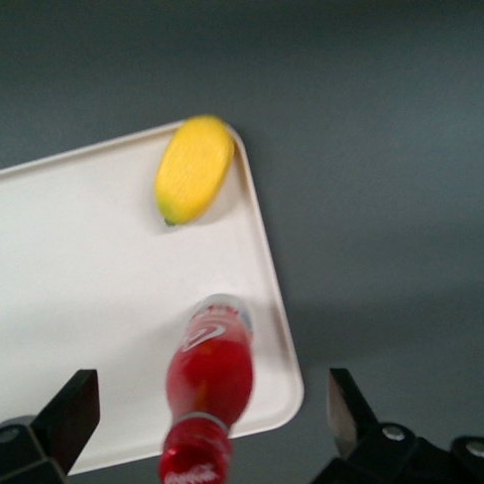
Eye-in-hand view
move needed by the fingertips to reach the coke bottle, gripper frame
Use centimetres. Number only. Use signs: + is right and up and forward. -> -0.1, -1.3, 1.5
